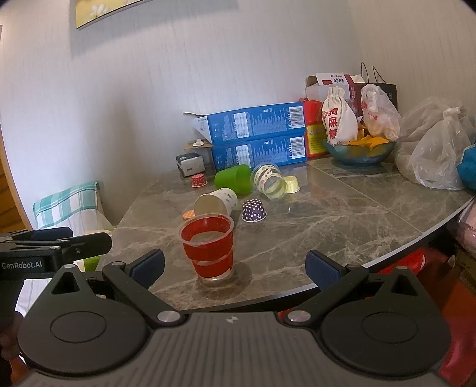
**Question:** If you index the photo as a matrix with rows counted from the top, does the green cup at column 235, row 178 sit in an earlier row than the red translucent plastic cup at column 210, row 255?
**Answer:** yes

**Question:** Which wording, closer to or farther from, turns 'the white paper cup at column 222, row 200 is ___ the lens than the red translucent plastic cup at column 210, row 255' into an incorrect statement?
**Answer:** closer to

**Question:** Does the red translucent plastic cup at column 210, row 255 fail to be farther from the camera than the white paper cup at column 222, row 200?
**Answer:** yes

